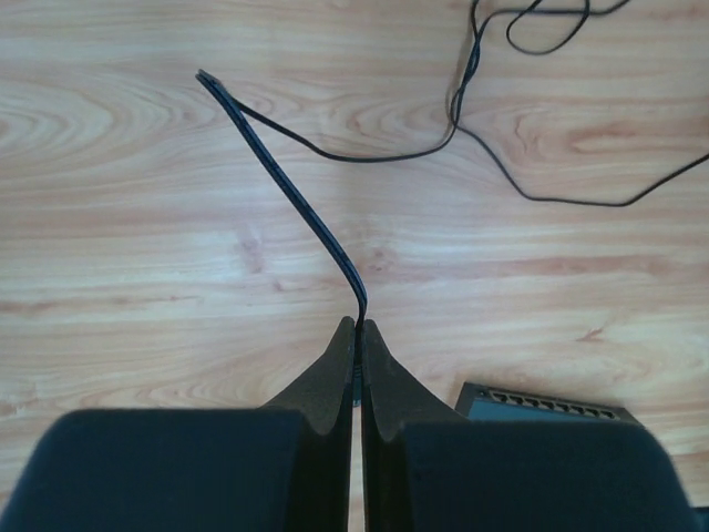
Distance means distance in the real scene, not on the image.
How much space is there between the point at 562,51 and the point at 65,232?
0.357 m

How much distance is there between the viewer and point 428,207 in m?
0.310

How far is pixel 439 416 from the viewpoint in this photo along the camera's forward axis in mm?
75

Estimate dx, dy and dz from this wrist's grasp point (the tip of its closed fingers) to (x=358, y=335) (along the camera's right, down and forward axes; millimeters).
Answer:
(0, -1, -20)

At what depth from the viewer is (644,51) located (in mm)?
287

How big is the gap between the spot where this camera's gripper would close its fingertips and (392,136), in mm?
182

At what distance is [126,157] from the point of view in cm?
28.2

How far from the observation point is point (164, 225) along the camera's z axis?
298mm

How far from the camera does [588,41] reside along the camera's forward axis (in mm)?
283

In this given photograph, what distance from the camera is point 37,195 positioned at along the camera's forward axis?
28.4 centimetres

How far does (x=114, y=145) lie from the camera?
27.9 cm

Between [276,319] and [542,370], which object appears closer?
[276,319]

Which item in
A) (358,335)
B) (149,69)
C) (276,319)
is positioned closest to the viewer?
(358,335)

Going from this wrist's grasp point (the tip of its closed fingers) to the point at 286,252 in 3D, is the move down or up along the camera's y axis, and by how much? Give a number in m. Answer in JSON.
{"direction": "up", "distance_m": 0.033}

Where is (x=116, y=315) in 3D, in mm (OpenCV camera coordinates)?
(-181, 34, 316)

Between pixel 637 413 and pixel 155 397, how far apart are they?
1.376 ft

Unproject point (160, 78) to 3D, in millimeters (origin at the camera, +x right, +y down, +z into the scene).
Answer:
(-127, -120, 269)

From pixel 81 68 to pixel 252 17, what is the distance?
0.361ft

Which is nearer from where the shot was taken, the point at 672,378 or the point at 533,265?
the point at 533,265

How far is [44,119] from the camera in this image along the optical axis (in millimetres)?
270

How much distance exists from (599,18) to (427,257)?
7.62 inches

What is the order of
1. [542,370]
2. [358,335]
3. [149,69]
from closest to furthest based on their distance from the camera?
[358,335]
[149,69]
[542,370]

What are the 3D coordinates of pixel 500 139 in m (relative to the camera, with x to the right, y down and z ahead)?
(0.096, -0.090, 0.298)

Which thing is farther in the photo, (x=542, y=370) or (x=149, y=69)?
(x=542, y=370)

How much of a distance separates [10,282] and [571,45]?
418 mm

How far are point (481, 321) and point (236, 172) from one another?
0.216 m

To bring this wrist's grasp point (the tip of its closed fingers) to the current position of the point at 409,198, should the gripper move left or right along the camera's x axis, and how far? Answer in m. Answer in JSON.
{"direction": "right", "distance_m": 0.035}
